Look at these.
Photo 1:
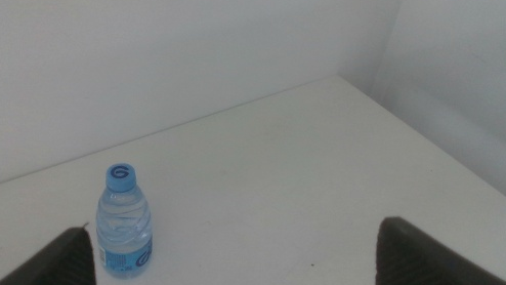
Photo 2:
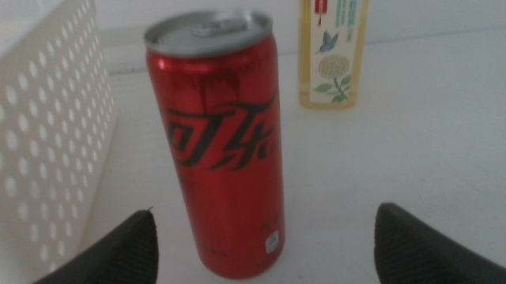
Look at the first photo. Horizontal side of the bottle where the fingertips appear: right
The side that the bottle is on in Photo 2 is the right.
